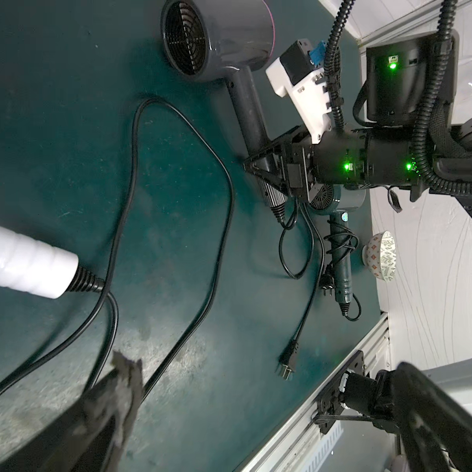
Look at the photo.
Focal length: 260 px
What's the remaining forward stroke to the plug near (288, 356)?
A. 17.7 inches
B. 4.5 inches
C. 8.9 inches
C.
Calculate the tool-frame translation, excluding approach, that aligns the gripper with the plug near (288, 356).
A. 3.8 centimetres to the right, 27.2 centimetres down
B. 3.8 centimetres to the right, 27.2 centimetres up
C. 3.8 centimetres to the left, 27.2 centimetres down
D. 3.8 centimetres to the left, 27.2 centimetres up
A.
